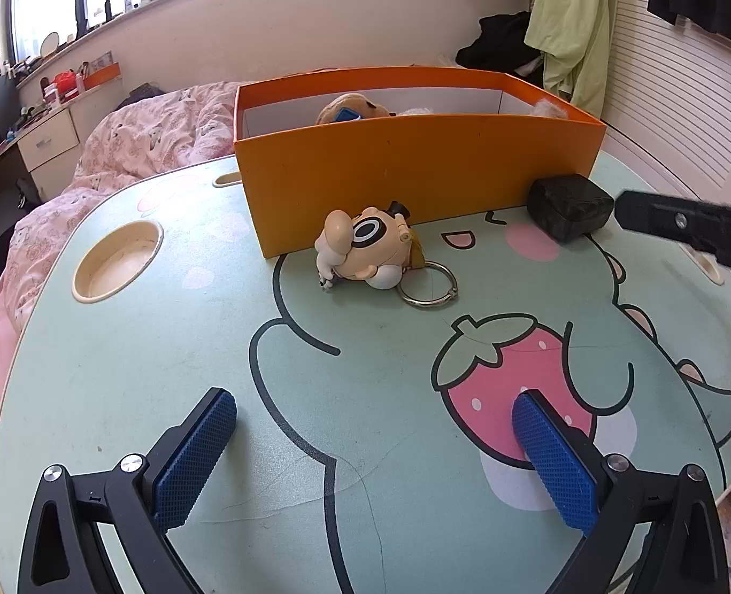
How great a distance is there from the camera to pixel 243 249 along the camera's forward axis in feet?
0.561

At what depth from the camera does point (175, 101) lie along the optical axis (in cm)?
67.6

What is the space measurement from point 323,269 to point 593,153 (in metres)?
0.201

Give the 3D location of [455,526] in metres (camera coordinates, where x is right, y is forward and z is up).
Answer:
(0.028, 0.083, -0.073)

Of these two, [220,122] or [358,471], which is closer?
[358,471]

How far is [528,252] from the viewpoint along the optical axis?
16.9cm

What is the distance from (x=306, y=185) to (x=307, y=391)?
0.287 feet

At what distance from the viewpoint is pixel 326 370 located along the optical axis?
123 mm

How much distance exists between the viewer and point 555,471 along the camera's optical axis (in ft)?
0.233

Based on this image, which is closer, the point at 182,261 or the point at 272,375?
the point at 272,375

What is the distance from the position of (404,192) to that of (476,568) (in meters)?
0.164

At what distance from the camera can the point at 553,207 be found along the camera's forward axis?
165 mm

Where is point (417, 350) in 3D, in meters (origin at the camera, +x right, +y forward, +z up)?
(0.021, 0.129, -0.021)

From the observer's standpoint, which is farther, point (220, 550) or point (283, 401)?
point (283, 401)

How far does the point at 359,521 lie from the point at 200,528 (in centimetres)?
5.5

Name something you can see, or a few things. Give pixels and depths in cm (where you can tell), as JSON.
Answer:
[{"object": "metal ring", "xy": [430, 288]}, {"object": "mint cartoon table", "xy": [160, 368], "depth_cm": 12.2}, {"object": "black case", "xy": [569, 204], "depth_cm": 15.6}, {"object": "cartoon figure keychain", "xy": [368, 250], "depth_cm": 13.0}, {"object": "orange box", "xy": [417, 175], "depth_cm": 15.3}]

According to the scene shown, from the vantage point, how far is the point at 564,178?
17.9cm

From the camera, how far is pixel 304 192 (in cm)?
14.2
